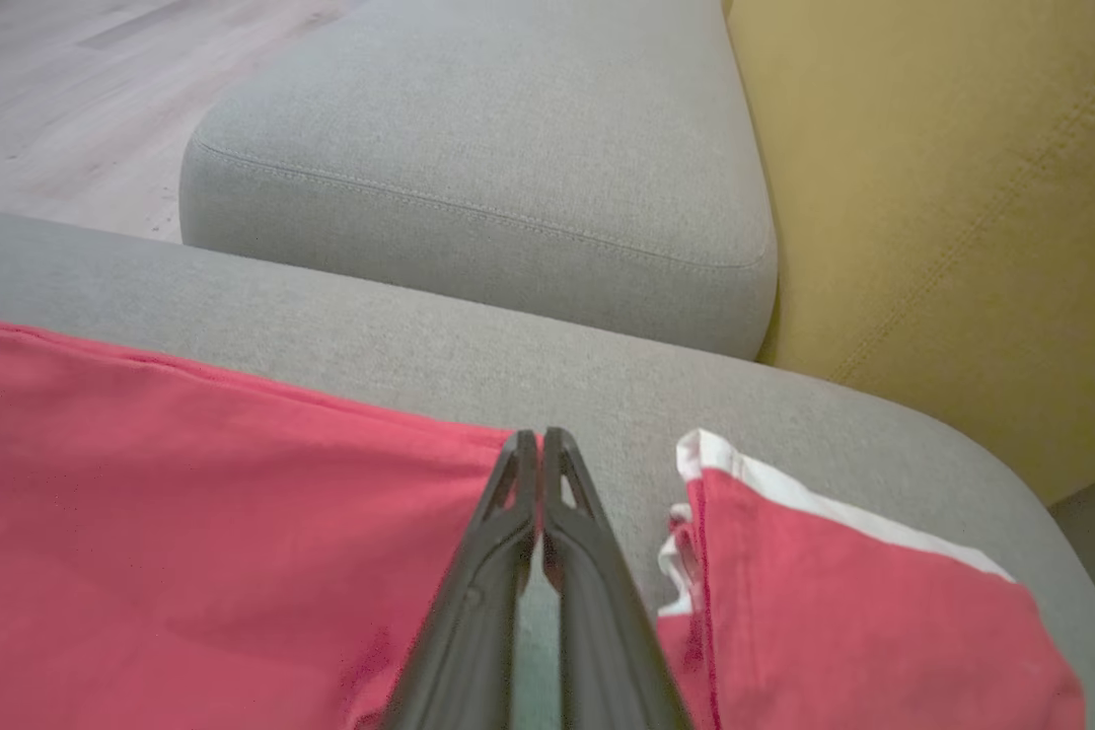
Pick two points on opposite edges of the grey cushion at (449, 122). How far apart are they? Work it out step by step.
Physical span ≈ 52.8 cm
Edge pixels: (247, 81), (763, 186)
Span in pixels = √((763 - 247)² + (186 - 81)²) = 527 px
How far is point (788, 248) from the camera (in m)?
0.489
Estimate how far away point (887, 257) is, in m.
0.369
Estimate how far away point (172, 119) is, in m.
1.131
